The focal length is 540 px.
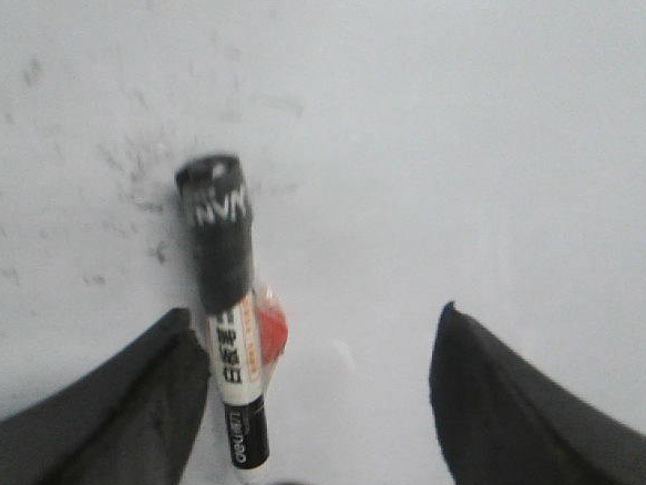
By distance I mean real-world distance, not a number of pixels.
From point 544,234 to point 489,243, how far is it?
2.1 centimetres

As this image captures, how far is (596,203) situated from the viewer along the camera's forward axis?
0.656 ft

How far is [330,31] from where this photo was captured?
0.538ft

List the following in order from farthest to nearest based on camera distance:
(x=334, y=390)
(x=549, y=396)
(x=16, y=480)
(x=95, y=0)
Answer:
(x=334, y=390)
(x=95, y=0)
(x=549, y=396)
(x=16, y=480)

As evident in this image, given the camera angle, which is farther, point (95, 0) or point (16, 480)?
point (95, 0)

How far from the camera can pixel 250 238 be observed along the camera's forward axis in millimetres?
175

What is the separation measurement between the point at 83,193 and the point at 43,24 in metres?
0.052

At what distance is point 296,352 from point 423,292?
0.055m

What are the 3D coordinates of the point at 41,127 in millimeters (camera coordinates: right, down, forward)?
(-88, -36, 170)

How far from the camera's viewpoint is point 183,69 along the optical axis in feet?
0.543

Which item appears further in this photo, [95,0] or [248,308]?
[248,308]

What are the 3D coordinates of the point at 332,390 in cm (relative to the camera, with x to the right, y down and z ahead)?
(0.4, 6.0, 22.3)

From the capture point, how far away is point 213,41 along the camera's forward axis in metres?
0.162

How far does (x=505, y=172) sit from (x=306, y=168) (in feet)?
0.231

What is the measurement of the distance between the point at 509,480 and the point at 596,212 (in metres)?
0.147

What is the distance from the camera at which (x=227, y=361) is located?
184 millimetres

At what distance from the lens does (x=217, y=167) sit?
159mm

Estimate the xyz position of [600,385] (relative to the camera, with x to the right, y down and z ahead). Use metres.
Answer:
(0.119, 0.061, 0.237)

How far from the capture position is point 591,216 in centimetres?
20.2

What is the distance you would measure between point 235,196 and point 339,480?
14.9cm

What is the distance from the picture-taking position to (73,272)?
7.53 inches

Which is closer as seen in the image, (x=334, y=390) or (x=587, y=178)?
(x=587, y=178)

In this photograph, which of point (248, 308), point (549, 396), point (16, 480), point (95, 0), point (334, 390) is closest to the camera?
point (16, 480)
